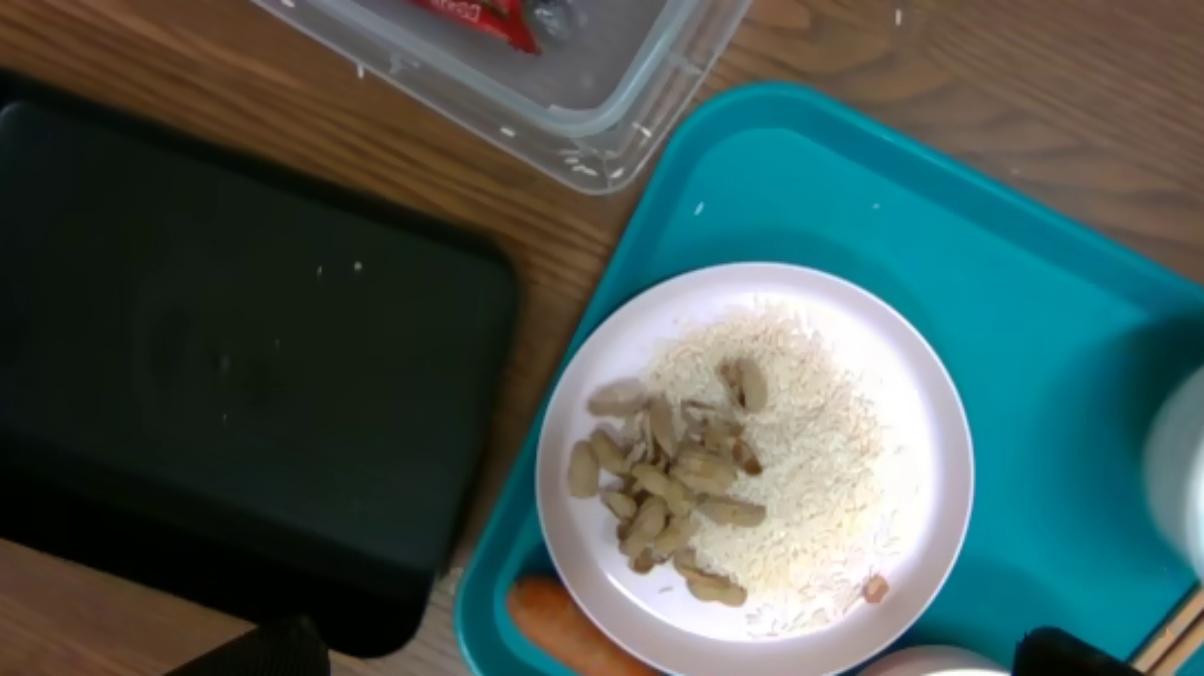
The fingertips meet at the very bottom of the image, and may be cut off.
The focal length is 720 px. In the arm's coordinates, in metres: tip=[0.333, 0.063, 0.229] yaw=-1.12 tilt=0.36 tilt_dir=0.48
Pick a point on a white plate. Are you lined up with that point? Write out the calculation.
White plate: pixel (686, 634)
Where the gripper would land: (675, 435)
Gap right in the picture ≈ 0.005 m
Gap up in the picture ≈ -0.095 m
Picture right, in the arm's axes = (cos(yaw), sin(yaw)) = (cos(-1.12), sin(-1.12)) = (0.436, -0.900)
Picture up, in the arm's axes = (-sin(yaw), cos(yaw)) = (0.900, 0.436)
Move = gap right · picture right + gap up · picture up = 0.005 · (0.436, -0.900) + (-0.095) · (0.900, 0.436) = (-0.083, -0.046) m
New position = tip + move = (0.333, 0.063) + (-0.083, -0.046) = (0.250, 0.017) m
Length of the move = √((-0.083)² + (-0.046)²) = 0.095 m
Lined up (within 0.02 m)? 0.095 ≥ 0.02, so no
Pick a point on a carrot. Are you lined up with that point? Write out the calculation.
Carrot: pixel (548, 617)
Where the gripper would land: (675, 435)
Gap right in the picture ≈ -0.054 m
Gap up in the picture ≈ -0.080 m
Picture right, in the arm's axes = (cos(yaw), sin(yaw)) = (cos(-1.12), sin(-1.12)) = (0.436, -0.900)
Picture up, in the arm's axes = (-sin(yaw), cos(yaw)) = (0.900, 0.436)
Move = gap right · picture right + gap up · picture up = -0.054 · (0.436, -0.900) + (-0.080) · (0.900, 0.436) = (-0.096, 0.014) m
New position = tip + move = (0.333, 0.063) + (-0.096, 0.014) = (0.237, 0.077) m
Length of the move = √((-0.096)² + 0.014²) = 0.097 m
Lined up (within 0.02 m)? 0.097 ≥ 0.02, so no
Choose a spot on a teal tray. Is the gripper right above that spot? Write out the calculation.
Teal tray: pixel (1065, 329)
Where the gripper would land: (675, 435)
Gap right in the picture ≈ 0.171 m
Gap up in the picture ≈ 0.046 m
Picture right, in the arm's axes = (cos(yaw), sin(yaw)) = (cos(-1.12), sin(-1.12)) = (0.436, -0.900)
Picture up, in the arm's axes = (-sin(yaw), cos(yaw)) = (0.900, 0.436)
Move = gap right · picture right + gap up · picture up = 0.171 · (0.436, -0.900) + 0.046 · (0.900, 0.436) = (0.116, -0.134) m
New position = tip + move = (0.333, 0.063) + (0.116, -0.134) = (0.449, -0.071) m
Length of the move = √(0.116² + (-0.134)²) = 0.177 m
Lined up (within 0.02 m)? 0.177 ≥ 0.02, so no
